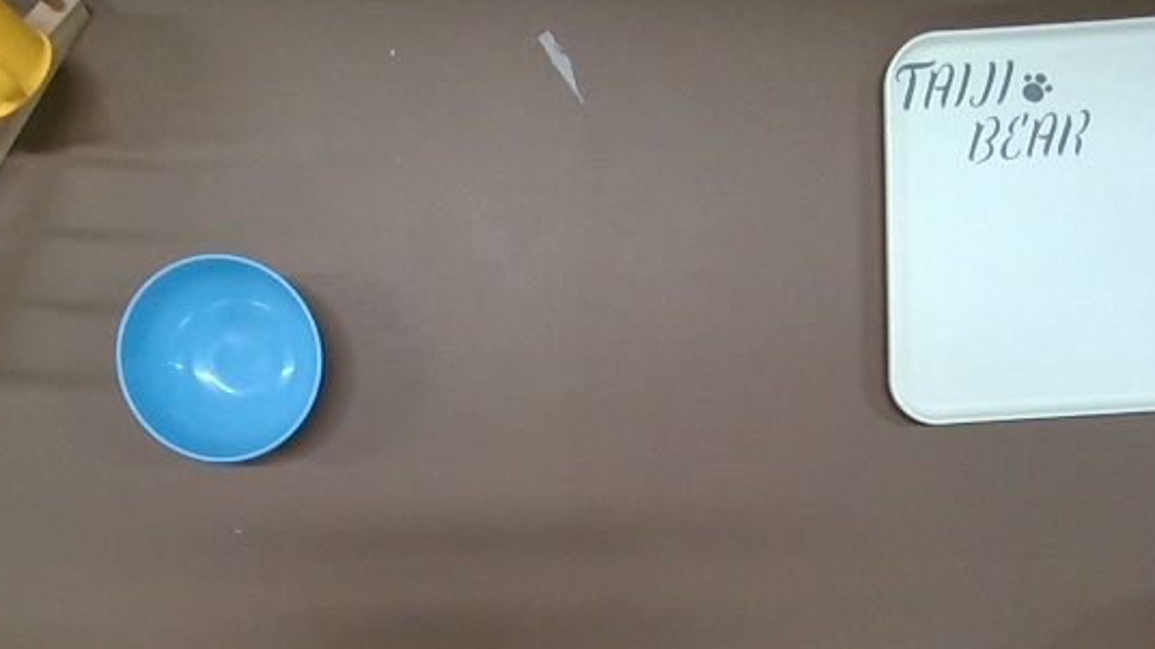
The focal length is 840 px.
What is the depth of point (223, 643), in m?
0.61
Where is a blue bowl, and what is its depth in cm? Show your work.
Location: (218, 346)
Edges: (117, 357), (322, 357)
Apparent size = 322 - 117 = 205 px
Actual size ≈ 13.3 cm
Distance from the camera = focal length · actual size / apparent size = 840 · 13.3 / 205 = 54.5 cm
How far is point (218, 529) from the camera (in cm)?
60.6
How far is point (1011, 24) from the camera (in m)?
0.56
